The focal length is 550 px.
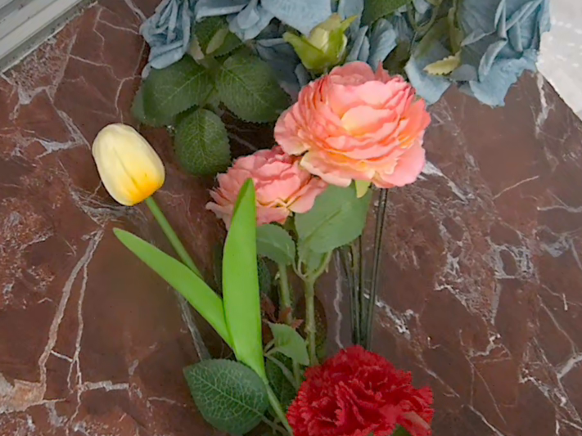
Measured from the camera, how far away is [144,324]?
0.311 metres

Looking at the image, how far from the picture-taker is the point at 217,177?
33.3cm

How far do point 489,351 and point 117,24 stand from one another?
1.127ft

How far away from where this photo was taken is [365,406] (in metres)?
0.283

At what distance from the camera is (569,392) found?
477mm

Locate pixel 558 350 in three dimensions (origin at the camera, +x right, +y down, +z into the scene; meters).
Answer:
(0.196, 0.095, 0.484)

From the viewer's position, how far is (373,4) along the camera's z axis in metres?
0.342

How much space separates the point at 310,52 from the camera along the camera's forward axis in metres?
0.331

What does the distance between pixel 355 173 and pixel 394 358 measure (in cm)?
15.7

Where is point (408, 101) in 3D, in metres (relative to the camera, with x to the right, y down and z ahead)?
(0.056, -0.057, 0.306)

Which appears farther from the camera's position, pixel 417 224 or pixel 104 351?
pixel 417 224

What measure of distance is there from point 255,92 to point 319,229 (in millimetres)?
85

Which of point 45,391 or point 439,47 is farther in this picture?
point 439,47

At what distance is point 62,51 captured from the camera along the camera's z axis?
0.324 metres

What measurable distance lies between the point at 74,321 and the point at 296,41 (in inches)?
7.79

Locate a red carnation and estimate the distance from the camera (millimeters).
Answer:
(361, 404), 283 millimeters

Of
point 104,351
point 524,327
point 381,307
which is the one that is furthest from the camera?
point 524,327

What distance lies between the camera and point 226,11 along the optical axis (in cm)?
29.9

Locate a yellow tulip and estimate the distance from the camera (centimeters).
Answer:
(128, 164), 30.0 centimeters
